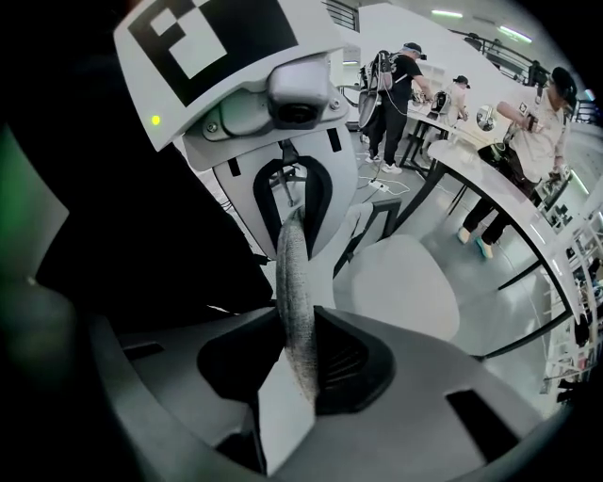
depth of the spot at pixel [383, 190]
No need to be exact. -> Approx. 1.4 m.
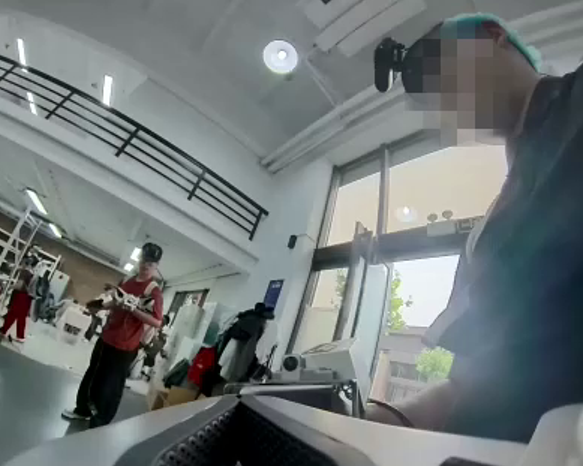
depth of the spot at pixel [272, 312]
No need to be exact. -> Approx. 2.6 m.
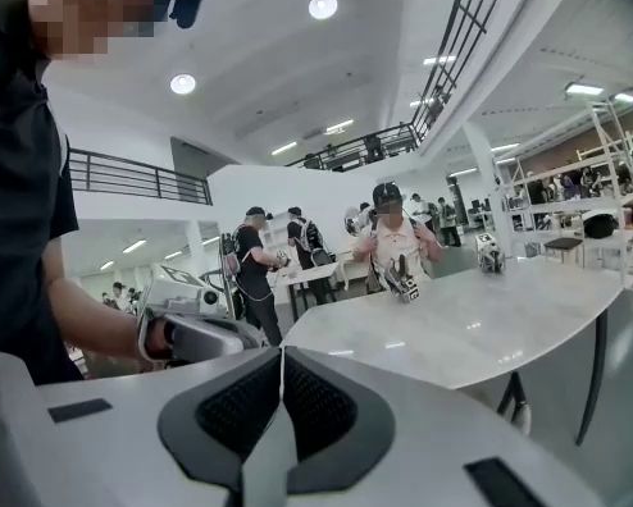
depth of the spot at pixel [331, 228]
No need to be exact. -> Approx. 4.0 m.
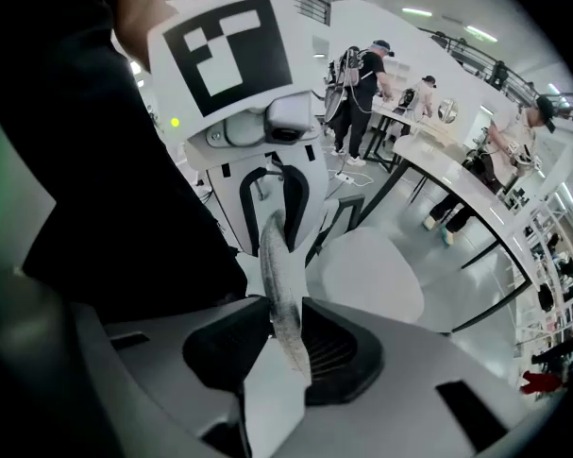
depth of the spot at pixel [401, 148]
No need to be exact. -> Approx. 0.5 m.
